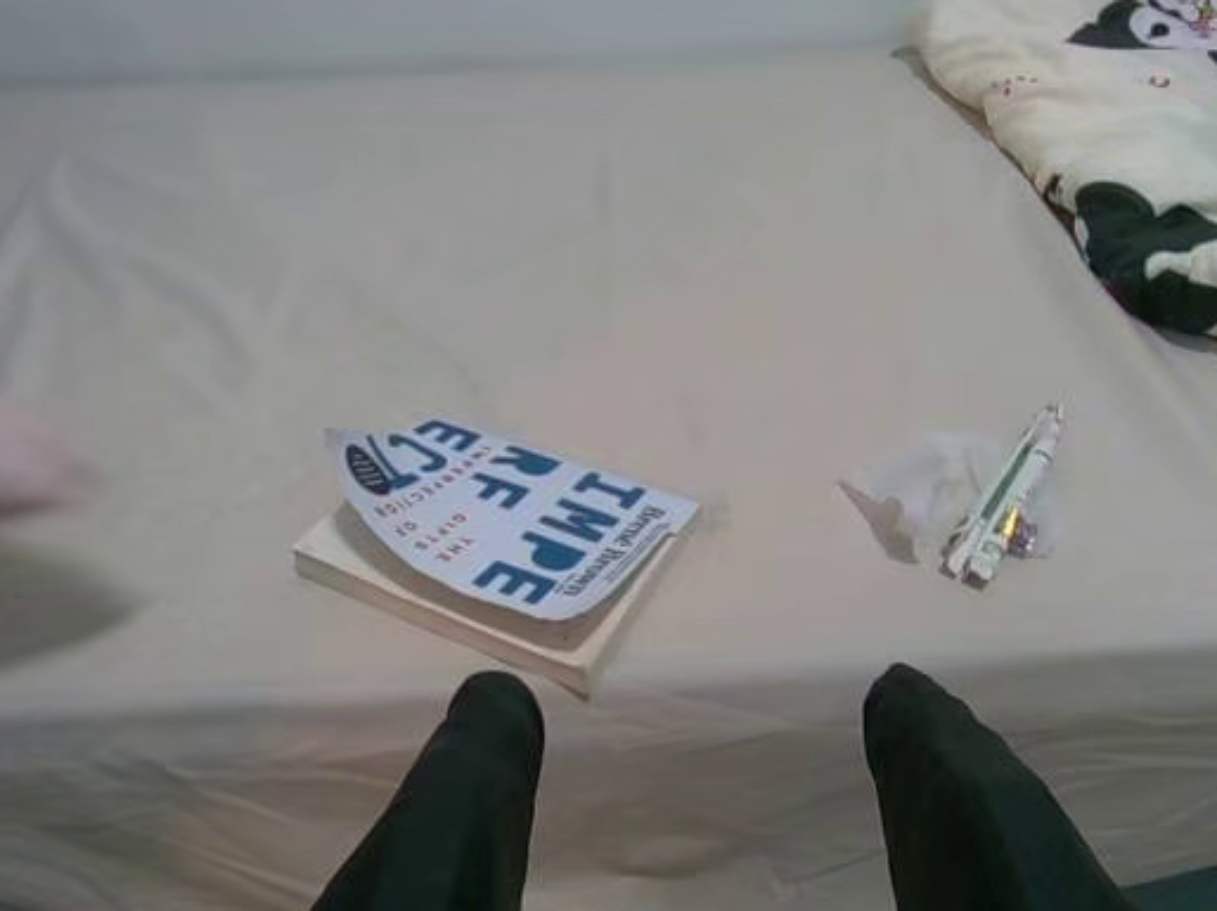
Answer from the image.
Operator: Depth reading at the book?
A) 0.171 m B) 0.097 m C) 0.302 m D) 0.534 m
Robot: D
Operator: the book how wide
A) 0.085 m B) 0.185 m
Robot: B
